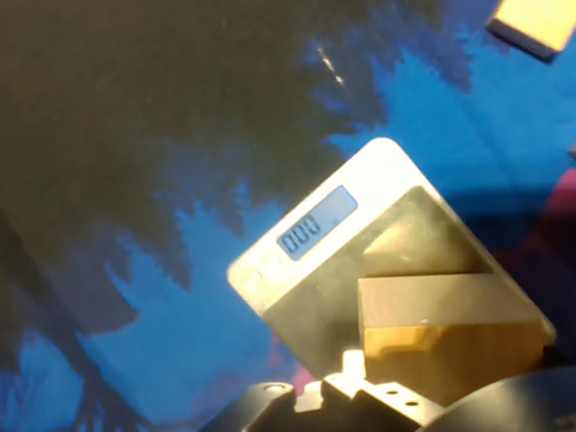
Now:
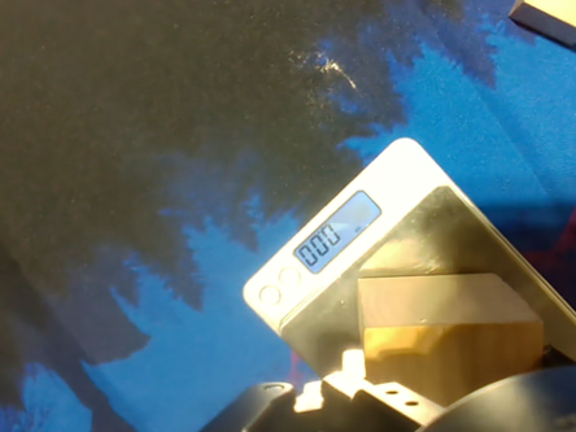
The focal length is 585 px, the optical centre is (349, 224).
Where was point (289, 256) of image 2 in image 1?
[273, 243]
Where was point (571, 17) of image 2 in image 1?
[540, 34]
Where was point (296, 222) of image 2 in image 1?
[279, 210]
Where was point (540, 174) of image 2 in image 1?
[509, 177]
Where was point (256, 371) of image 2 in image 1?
[240, 351]
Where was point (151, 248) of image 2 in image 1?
[143, 229]
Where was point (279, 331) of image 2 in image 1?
[261, 313]
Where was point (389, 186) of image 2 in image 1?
[368, 182]
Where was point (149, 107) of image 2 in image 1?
[146, 96]
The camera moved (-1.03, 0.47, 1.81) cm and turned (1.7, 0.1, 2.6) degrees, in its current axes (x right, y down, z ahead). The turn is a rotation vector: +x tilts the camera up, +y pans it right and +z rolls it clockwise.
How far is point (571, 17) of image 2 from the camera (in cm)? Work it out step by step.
Match in image 1: (540, 34)
Lens distortion: small
With the camera's turn undone = (540, 34) rotated by (-1.7, -0.1, -2.6) degrees = (529, 45)
Shift in x = 529 - 571 = -42 px
Pixels from centre = 529 - 349 = 180 px
Depth = (focal length * move right - pixels from centre * move ahead) / shift = (585 * (-1.03) - 180 * 1.81) / (-42) = (-602.55 - 325.8) / (-42) = -928.35 / (-42) = 22.1 cm
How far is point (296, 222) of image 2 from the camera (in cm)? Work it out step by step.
Match in image 1: (279, 210)
Lens distortion: small
With the camera's turn undone = (279, 210) rotated by (-1.7, -0.1, -2.6) degrees = (278, 231)
Shift in x = 278 - 296 = -18 px
Pixels from centre = 278 - 349 = -71 px
Depth = (focal length * move right - pixels from centre * move ahead) / shift = (585 * (-1.03) - (-71) * 1.81) / (-18) = (-602.55 - (-128.51)) / (-18) = -474.04 / (-18) = 26.3 cm
